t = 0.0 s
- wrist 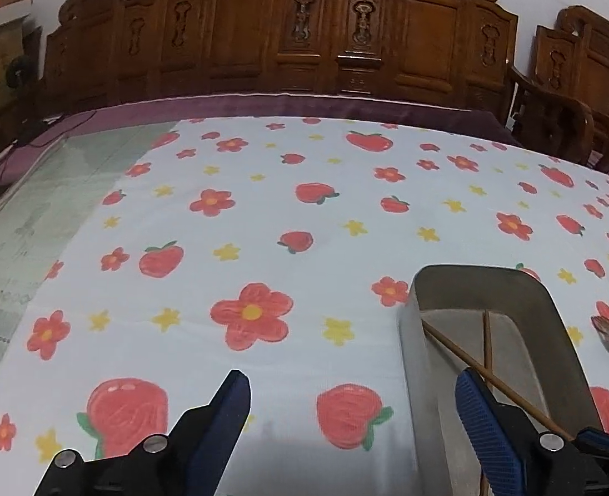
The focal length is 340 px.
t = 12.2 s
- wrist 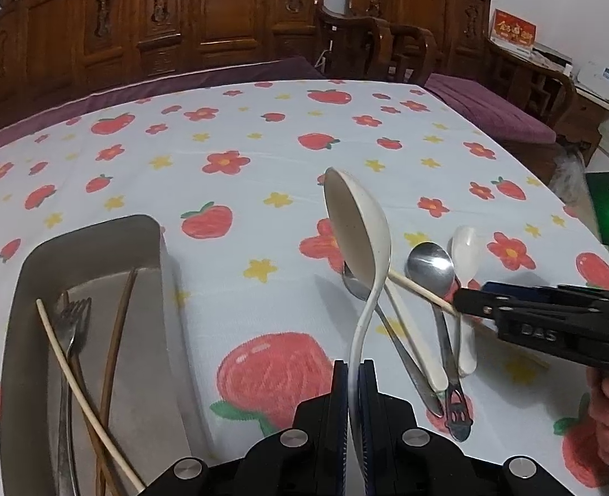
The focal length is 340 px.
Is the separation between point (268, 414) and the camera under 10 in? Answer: yes
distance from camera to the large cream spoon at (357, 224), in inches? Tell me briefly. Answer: Depth: 6.2 in.
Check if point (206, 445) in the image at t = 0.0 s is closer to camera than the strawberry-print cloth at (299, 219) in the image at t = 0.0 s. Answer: yes
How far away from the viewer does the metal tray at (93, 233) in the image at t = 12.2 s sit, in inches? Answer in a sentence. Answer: It's 8.9 in away.
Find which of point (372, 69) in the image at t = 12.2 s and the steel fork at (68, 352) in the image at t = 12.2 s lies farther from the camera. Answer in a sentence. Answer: It's point (372, 69) in the image at t = 12.2 s.
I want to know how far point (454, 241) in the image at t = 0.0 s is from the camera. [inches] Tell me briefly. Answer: 14.0 in, roughly.
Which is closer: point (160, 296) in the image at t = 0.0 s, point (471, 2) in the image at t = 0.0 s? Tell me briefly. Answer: Point (160, 296) in the image at t = 0.0 s, it seems.
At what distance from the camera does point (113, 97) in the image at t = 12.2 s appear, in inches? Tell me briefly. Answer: Maybe 35.5 in.
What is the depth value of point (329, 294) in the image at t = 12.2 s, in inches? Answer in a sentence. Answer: The depth is 10.2 in.
